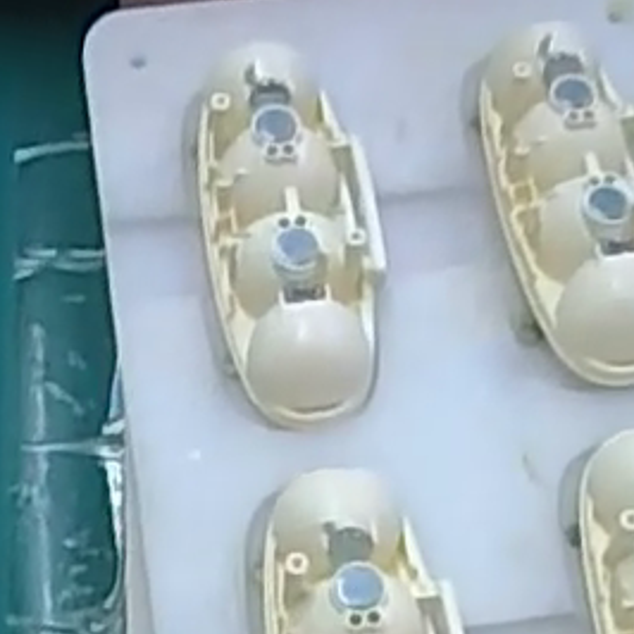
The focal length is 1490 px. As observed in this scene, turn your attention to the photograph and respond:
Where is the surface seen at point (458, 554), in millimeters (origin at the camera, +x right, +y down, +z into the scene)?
(20, 34, 209)

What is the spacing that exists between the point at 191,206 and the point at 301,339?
3.8 cm

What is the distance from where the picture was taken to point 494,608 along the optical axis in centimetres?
20.7

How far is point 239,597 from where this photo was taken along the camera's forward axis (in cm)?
20.8

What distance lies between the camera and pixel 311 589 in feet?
0.647

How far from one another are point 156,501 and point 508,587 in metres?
0.052

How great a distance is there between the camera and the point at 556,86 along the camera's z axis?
234 millimetres

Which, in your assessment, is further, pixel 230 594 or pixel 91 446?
pixel 91 446

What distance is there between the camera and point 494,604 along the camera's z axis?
8.16 inches

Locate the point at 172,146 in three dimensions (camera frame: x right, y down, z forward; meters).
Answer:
(-0.023, -0.027, 0.242)

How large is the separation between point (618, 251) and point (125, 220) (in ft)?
0.253

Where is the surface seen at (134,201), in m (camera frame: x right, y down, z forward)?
(-0.029, -0.018, 0.240)

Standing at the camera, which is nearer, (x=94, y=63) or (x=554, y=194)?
(x=554, y=194)

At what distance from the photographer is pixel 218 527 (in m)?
0.212

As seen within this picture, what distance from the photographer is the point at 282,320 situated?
21.4 cm

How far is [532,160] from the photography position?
0.760 ft

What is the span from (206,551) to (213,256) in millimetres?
46

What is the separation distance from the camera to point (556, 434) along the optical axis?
0.726 ft
